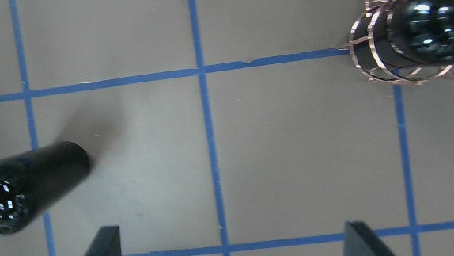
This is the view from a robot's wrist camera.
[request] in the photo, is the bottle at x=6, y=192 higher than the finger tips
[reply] Yes
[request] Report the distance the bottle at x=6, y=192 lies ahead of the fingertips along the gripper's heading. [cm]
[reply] 16.7 centimetres
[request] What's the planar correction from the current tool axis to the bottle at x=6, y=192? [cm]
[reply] Left by 19.0 centimetres / down by 4.4 centimetres
